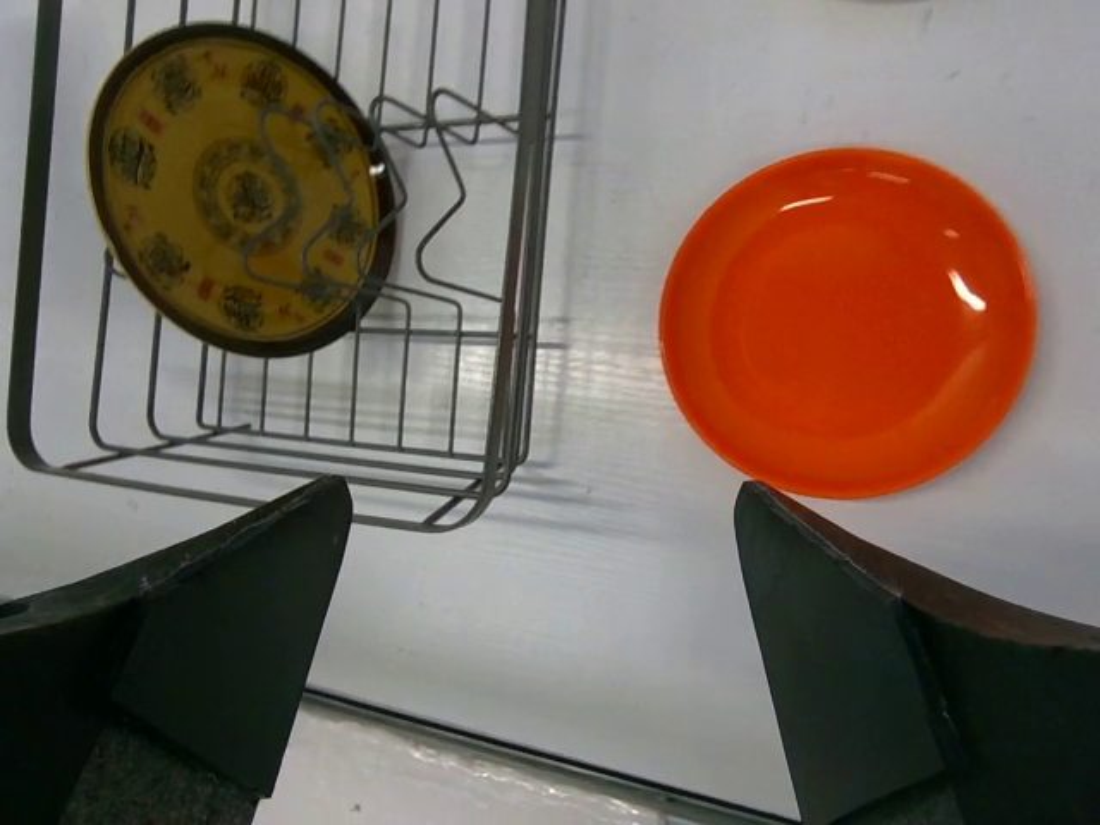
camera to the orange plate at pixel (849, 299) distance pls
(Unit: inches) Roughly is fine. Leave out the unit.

12

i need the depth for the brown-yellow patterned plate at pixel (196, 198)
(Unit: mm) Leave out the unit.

304

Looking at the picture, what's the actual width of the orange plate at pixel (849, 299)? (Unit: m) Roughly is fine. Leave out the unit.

0.15

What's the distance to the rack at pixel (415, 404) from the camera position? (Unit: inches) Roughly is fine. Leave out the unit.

15

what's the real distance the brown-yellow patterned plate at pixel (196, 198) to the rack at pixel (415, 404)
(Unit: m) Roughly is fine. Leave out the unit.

0.14

